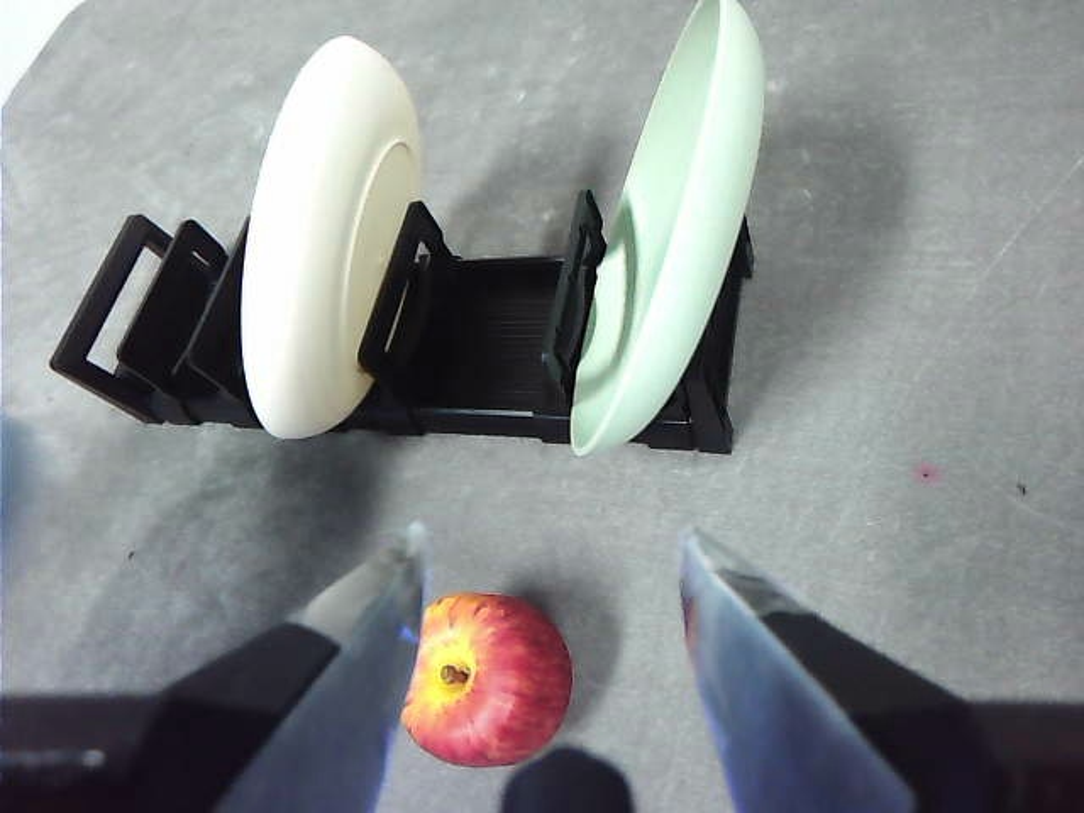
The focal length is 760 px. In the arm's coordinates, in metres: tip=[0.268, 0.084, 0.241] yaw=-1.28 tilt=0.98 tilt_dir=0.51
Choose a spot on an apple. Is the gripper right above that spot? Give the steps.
Apple: at (488, 680)
Spot straight below the gripper: (716, 755)
Error right in the picture ≈ -0.080 m
Error up in the picture ≈ 0.022 m
Picture right, in the arm's axes = (cos(yaw), sin(yaw)) = (cos(-1.28), sin(-1.28)) = (0.287, -0.958)
Picture up, in the arm's axes = (-sin(yaw), cos(yaw)) = (0.958, 0.287)
Move = error right · picture right + error up · picture up = -0.080 · (0.287, -0.958) + 0.022 · (0.958, 0.287) = (-0.002, 0.083) m
Goal = tip + move = (0.268, 0.084) + (-0.002, 0.083) = (0.266, 0.167) m
Distance to move = √((-0.002)² + 0.083²) = 0.083 m
Lined up (within 0.02 m)? 0.083 ≥ 0.02, so no
